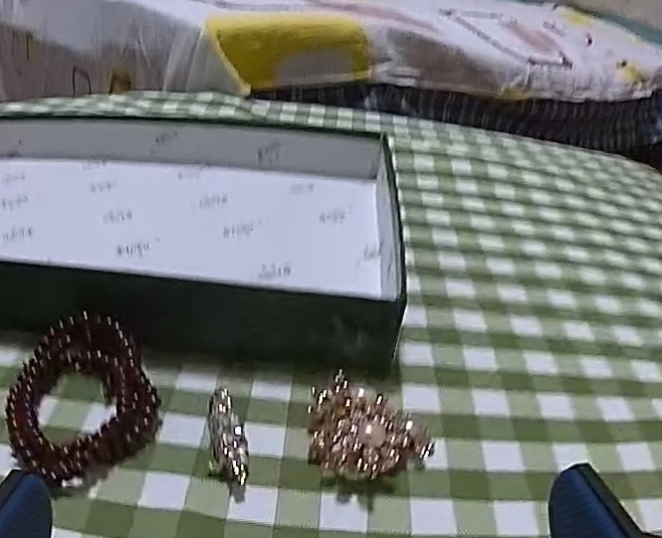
Of point (127, 12) and the box located at (74, 277), the camera is closer to the box located at (74, 277).
Measured from the camera, point (21, 380) is 8.2 inches away.
Point (42, 40) appears at a camera distance of 43.6 inches.
Along the camera's viewing axis, point (179, 118) is 16.4 inches out.
